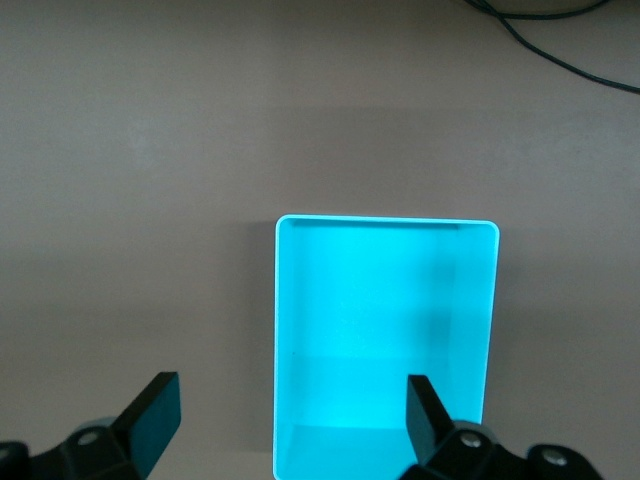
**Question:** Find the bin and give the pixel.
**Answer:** (385, 331)

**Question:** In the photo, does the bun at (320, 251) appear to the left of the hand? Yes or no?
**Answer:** can't see any bun

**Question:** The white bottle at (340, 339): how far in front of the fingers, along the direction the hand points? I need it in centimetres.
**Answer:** not found

